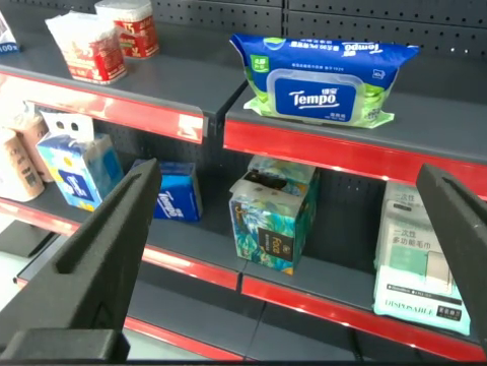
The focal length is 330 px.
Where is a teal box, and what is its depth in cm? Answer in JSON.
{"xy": [82, 163], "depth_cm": 68.3}
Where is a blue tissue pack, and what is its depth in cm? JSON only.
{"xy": [180, 197], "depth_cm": 71.9}
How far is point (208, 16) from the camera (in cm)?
64.4
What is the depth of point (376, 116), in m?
0.404
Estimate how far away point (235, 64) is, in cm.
54.3
